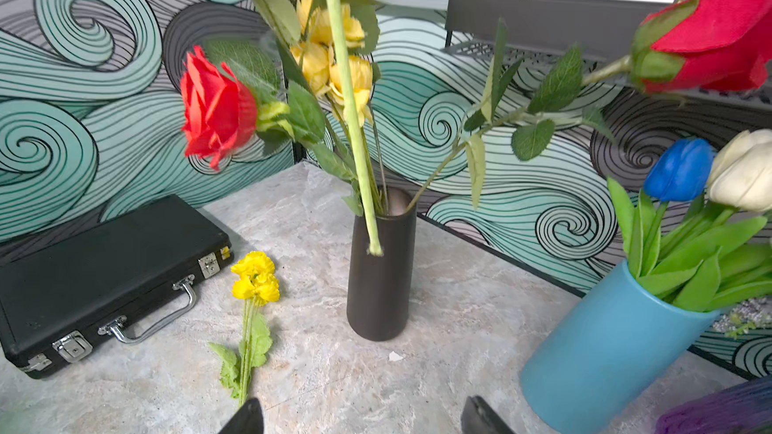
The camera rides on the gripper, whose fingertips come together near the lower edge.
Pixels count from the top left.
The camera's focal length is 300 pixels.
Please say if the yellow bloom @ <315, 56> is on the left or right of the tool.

left

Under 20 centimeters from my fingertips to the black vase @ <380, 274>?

no

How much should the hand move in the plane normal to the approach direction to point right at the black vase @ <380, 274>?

right: 1.1 inches; down: 4.5 inches

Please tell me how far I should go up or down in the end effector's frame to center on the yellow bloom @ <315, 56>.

up: 4.4 inches

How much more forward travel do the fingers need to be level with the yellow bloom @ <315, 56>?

9.5 inches

